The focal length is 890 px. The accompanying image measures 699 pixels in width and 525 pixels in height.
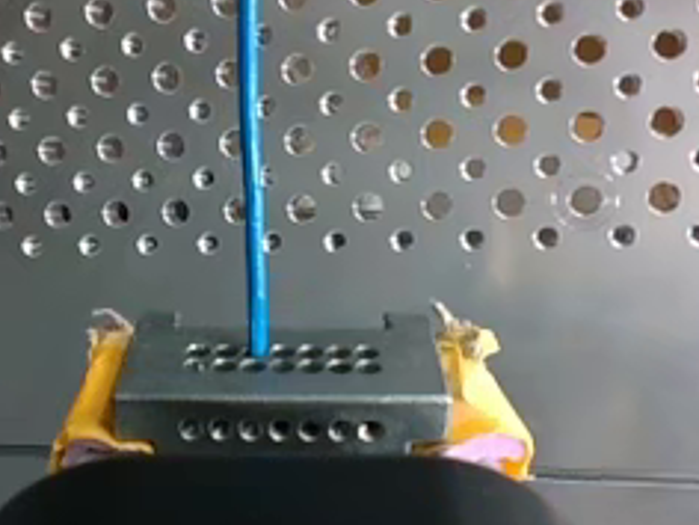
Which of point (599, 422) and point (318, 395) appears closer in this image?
point (318, 395)

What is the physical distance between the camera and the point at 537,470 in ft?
0.937

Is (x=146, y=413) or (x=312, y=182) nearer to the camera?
(x=146, y=413)

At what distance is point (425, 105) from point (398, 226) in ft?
0.123

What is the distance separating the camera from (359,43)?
0.277 m

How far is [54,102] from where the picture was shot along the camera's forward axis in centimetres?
29.6

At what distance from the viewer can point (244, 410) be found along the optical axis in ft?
0.364

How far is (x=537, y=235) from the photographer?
0.277 m

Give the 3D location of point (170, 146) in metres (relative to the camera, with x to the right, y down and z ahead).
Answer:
(-0.059, -0.038, 0.295)

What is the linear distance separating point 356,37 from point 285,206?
0.056 m

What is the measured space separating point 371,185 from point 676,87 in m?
0.090

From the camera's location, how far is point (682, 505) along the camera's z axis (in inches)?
10.97

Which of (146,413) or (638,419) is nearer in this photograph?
(146,413)

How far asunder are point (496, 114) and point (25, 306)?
0.172 metres

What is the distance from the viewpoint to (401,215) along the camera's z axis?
0.282 metres

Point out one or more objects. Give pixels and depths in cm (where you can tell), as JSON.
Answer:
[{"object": "blue cable", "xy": [250, 149]}, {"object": "black connector", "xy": [276, 401], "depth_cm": 11.1}]

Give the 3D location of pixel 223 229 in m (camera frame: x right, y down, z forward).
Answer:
(-0.041, -0.011, 0.292)

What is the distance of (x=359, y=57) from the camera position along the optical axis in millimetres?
279
